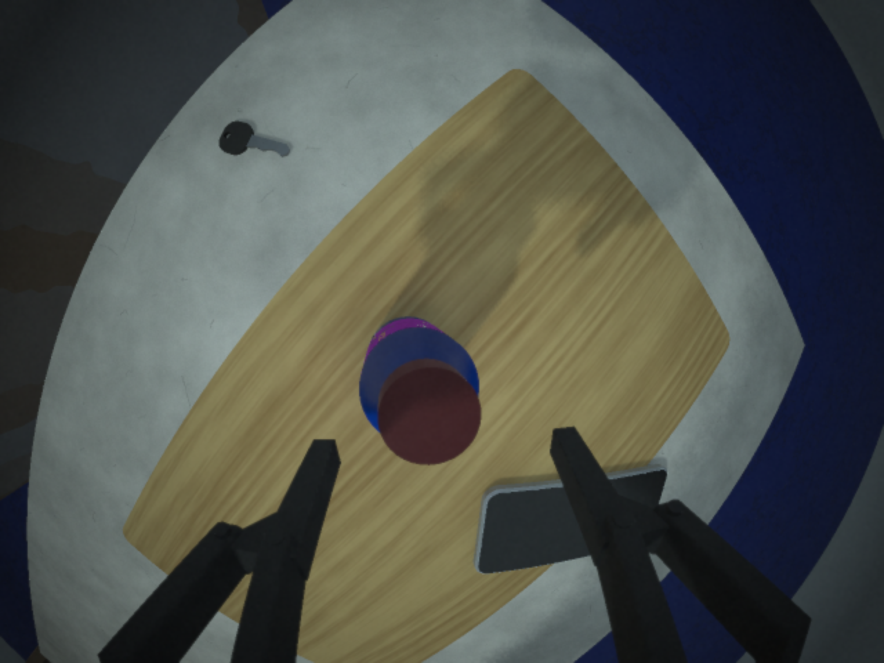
Among the bottle and the phone, the end effector's fingertips are closer to the bottle.
The approach-axis offset between the TCP and the key is 10.7 cm.
With the gripper as reference, the key sits to the left.
